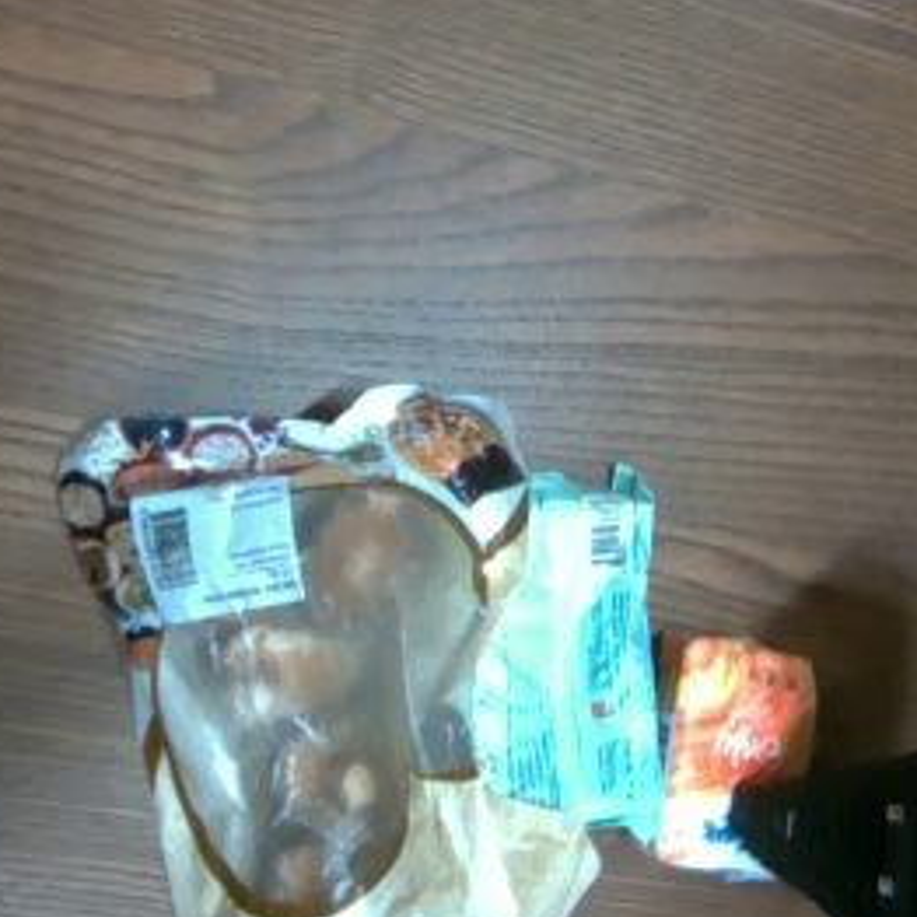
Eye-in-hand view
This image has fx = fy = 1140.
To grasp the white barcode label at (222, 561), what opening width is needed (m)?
0.046
